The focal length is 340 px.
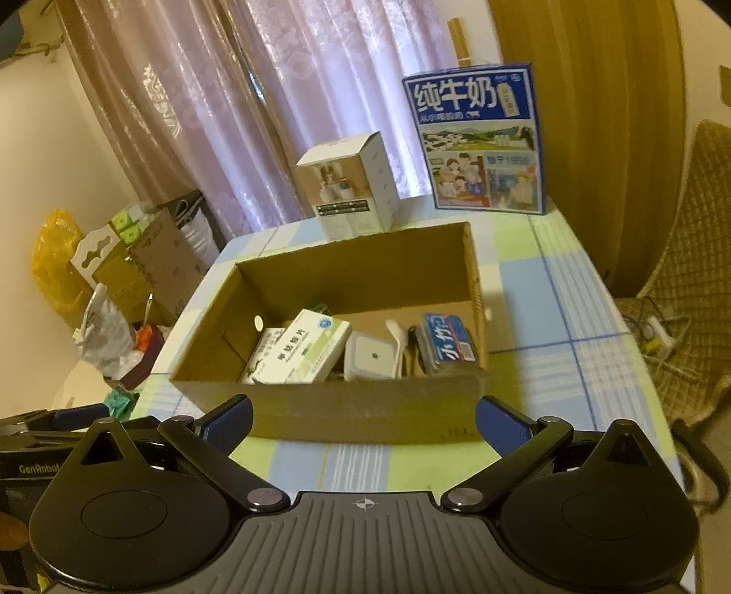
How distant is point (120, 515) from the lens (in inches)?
1.66

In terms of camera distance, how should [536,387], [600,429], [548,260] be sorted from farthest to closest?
[548,260] → [536,387] → [600,429]

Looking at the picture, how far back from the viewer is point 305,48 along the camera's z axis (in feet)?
3.586

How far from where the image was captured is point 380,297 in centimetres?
48.1

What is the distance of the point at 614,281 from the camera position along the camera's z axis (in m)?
0.807

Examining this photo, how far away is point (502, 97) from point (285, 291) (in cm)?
46.4

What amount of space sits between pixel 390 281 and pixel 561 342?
0.238 meters

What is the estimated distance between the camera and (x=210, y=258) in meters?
1.620

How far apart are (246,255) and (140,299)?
0.722 metres

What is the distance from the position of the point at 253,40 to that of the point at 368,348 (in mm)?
1470

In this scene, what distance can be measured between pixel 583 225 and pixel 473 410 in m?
0.709

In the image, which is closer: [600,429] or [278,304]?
[600,429]

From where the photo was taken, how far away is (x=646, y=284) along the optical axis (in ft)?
2.334

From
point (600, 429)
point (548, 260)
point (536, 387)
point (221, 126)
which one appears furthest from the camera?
point (221, 126)

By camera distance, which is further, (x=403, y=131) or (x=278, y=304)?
(x=403, y=131)

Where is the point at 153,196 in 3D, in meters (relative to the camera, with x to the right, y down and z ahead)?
(-1.254, -0.711, 1.660)

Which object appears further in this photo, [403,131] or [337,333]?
[403,131]

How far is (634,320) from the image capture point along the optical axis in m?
0.650

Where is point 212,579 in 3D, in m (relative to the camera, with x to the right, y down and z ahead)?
(-0.022, 0.038, 0.035)

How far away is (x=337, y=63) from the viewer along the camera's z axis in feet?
3.730

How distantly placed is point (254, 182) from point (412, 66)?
921 millimetres

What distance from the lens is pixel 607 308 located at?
0.373m

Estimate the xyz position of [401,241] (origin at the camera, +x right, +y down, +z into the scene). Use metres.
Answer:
(0.045, -0.092, 0.408)
